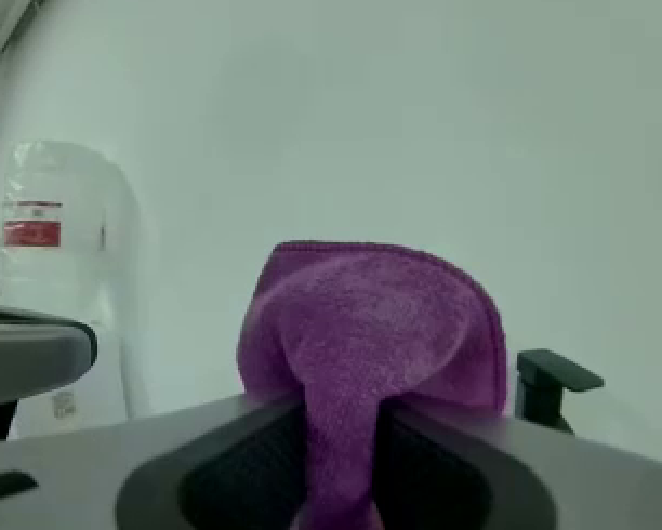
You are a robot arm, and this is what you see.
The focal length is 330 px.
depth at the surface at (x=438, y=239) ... 41.1cm
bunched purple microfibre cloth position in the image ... (x=366, y=336)
